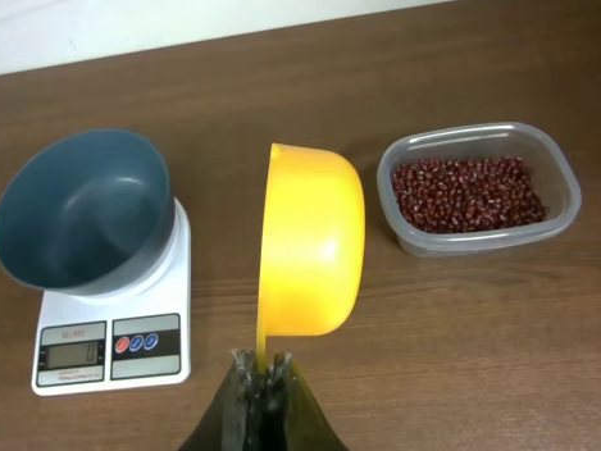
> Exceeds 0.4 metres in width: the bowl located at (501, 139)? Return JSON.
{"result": false}
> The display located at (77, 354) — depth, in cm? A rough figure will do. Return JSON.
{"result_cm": 40}
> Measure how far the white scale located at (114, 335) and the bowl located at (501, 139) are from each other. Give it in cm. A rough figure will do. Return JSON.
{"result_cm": 41}
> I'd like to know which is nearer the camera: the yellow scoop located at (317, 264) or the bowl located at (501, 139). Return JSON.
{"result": "yellow scoop"}
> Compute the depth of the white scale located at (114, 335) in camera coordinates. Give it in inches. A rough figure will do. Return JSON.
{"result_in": 16}
